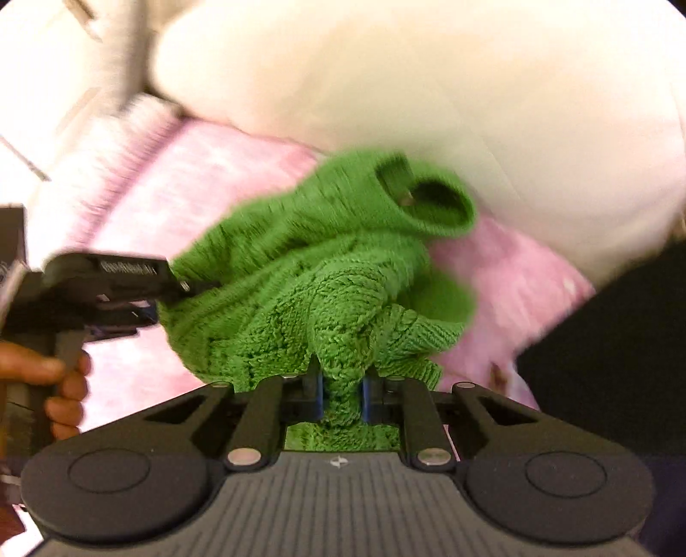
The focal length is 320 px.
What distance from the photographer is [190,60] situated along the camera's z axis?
1.462 feet

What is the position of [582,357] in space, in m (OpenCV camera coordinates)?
(0.169, 0.046, 0.176)

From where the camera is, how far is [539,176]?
0.21 metres

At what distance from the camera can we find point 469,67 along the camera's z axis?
193 millimetres

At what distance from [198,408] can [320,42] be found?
1.161 feet

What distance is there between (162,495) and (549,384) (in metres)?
0.24

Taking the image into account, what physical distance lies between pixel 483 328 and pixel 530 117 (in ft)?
0.58

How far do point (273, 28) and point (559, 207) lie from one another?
37.6 cm

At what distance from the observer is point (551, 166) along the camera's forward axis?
0.20m

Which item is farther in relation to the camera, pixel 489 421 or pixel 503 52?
pixel 503 52

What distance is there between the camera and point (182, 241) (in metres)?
0.47

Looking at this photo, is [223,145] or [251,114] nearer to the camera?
[251,114]

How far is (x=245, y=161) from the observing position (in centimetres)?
48.5

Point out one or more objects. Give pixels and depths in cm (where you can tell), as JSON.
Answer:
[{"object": "sweater", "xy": [309, 274]}, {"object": "striped white cushion", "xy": [107, 154], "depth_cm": 56.4}, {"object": "black garment", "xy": [621, 350]}]

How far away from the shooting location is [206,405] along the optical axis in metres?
0.08

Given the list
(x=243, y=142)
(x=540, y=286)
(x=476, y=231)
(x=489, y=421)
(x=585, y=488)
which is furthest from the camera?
(x=243, y=142)

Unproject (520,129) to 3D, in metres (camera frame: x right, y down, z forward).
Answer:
(0.138, -0.126, 0.198)

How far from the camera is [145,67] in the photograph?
535 millimetres
